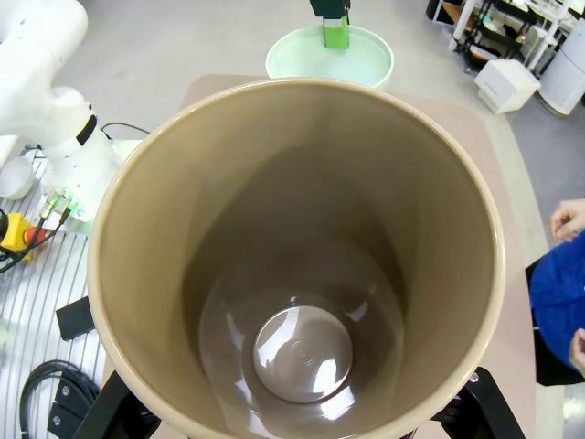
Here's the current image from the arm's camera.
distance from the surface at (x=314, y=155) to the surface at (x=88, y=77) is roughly 2479 mm
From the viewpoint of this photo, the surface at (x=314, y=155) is 123 mm away.
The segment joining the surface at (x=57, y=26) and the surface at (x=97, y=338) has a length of 516 mm.
